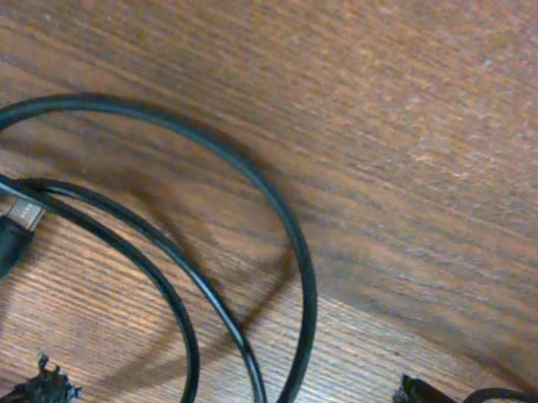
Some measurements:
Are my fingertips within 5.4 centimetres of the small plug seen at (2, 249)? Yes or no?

no

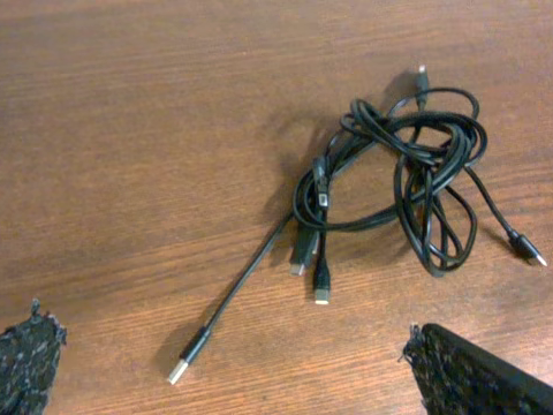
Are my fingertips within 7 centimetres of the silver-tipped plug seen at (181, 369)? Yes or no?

no

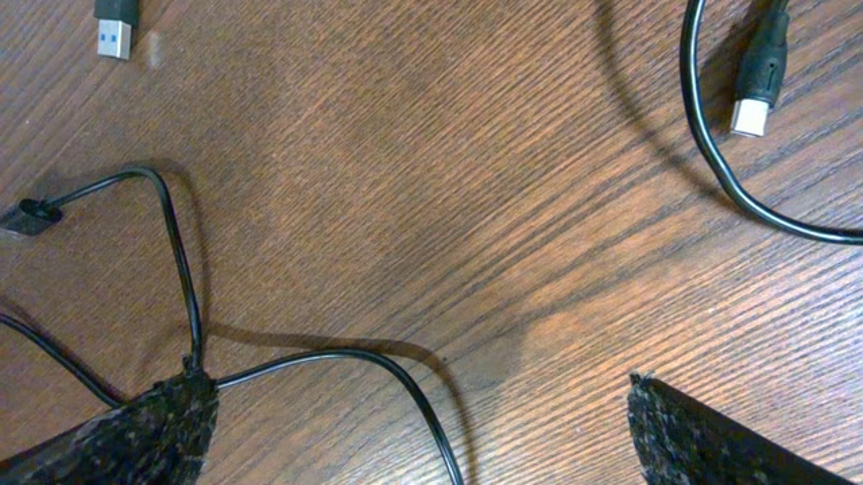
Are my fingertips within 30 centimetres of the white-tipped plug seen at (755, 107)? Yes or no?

yes

